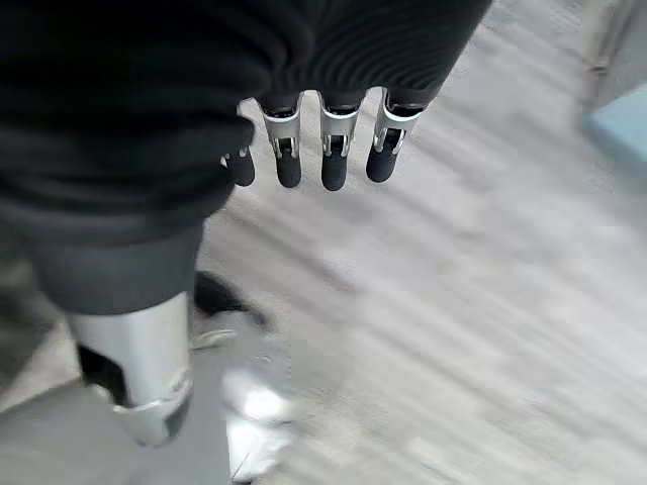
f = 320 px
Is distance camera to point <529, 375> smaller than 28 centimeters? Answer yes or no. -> No
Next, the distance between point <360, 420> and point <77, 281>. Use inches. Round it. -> About 26 inches
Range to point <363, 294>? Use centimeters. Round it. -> About 64 centimeters
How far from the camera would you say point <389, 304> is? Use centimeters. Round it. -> About 64 centimeters
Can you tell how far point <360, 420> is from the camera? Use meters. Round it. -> About 0.61 meters
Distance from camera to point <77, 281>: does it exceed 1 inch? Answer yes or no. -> Yes
